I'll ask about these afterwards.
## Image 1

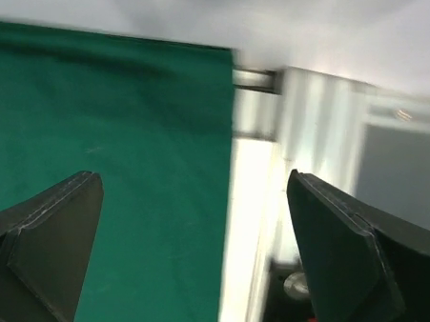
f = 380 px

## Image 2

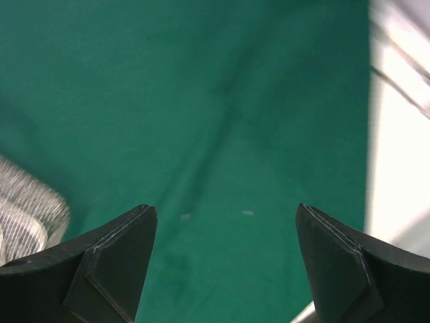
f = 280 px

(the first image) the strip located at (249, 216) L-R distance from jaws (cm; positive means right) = +5.7
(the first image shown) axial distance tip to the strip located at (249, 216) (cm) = 9.2
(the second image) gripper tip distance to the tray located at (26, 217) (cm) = 26.4
